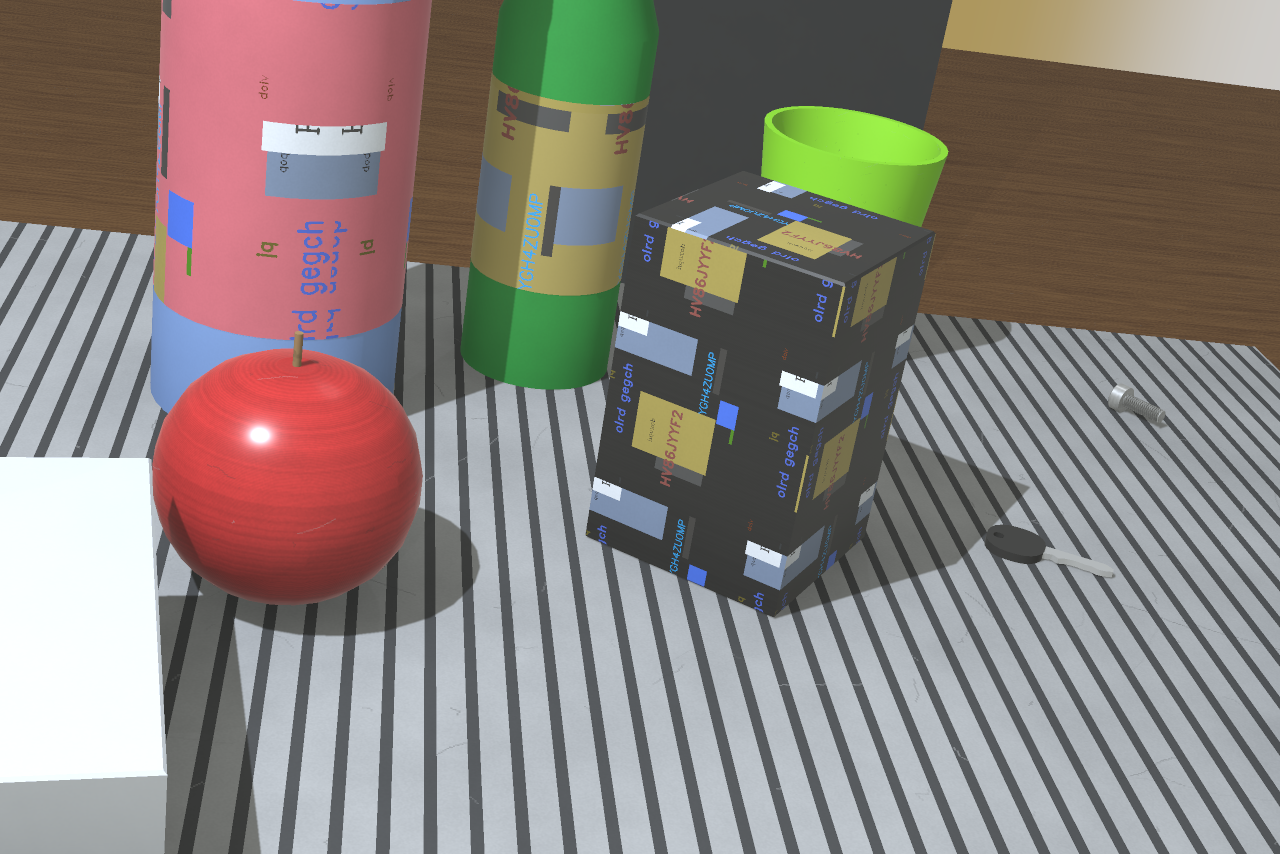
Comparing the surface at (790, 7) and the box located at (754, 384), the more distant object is the surface at (790, 7).
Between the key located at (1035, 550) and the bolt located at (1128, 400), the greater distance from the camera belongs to the bolt.
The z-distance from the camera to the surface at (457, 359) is 0.694 m.
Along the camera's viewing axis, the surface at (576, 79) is 0.627 m out.
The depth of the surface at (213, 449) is 0.479 m.
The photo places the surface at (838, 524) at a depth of 0.578 m.
